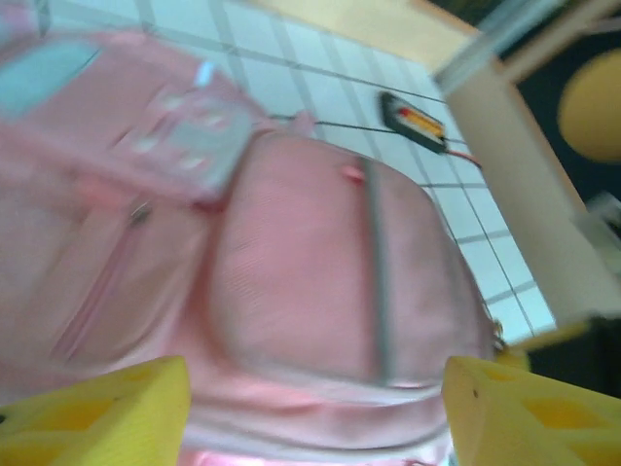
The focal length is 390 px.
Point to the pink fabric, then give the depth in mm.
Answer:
(320,292), 245 mm

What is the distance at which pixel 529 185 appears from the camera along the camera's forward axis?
0.74 meters

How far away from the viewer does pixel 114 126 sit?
0.27 m

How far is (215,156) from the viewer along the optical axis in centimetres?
28.3

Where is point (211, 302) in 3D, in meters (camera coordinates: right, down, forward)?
(-0.056, 0.039, 0.216)

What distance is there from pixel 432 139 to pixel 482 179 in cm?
16.3

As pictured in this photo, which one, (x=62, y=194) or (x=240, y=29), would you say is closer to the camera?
(x=62, y=194)

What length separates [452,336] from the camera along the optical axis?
248mm

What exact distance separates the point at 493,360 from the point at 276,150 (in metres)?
0.21

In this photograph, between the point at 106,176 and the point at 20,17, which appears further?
the point at 20,17

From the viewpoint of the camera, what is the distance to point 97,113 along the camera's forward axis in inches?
10.64

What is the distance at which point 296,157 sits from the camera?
0.30 metres

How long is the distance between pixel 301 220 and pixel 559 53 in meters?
0.71

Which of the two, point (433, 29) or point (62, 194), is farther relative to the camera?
point (433, 29)

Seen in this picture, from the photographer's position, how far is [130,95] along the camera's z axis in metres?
0.29

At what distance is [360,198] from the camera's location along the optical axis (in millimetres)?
310

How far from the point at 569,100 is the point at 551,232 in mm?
241

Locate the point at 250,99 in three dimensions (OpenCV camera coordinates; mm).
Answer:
(-70, -156, 450)
